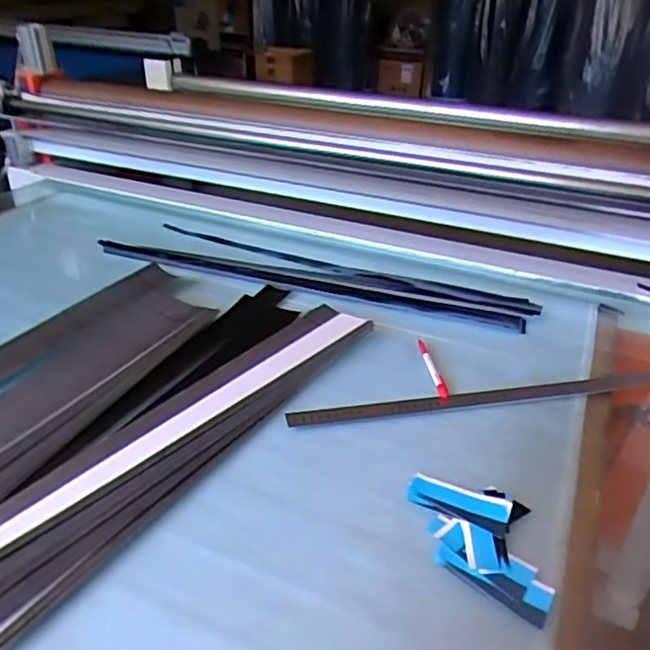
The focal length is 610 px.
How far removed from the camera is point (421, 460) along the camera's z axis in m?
0.666

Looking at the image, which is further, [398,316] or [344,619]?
[398,316]

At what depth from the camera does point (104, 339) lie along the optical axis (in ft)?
2.822

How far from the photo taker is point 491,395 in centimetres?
77.1

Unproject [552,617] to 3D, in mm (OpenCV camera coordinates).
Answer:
(188, 241, 499)

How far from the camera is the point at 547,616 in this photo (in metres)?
0.500

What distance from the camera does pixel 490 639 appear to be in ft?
1.602

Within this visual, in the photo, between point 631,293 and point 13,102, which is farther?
point 13,102

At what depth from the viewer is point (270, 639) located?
0.491 m

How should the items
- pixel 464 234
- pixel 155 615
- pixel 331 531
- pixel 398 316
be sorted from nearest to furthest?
1. pixel 155 615
2. pixel 331 531
3. pixel 398 316
4. pixel 464 234

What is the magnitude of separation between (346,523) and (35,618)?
278 millimetres

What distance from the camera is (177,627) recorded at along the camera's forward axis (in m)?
0.494

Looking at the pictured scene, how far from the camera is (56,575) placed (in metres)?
0.522

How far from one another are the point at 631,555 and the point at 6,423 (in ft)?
4.177

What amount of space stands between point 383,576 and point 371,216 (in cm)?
83.5

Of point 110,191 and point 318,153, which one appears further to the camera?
point 110,191

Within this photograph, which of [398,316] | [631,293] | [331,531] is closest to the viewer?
[331,531]

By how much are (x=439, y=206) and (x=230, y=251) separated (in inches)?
15.90

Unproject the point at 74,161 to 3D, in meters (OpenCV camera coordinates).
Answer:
(-0.660, -0.432, 1.597)

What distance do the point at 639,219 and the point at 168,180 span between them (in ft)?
3.454

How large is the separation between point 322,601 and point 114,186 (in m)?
1.279

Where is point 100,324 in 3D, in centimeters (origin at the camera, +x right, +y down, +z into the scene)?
(-33.3, -0.1, 89.9)

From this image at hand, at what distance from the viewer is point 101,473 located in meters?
0.614
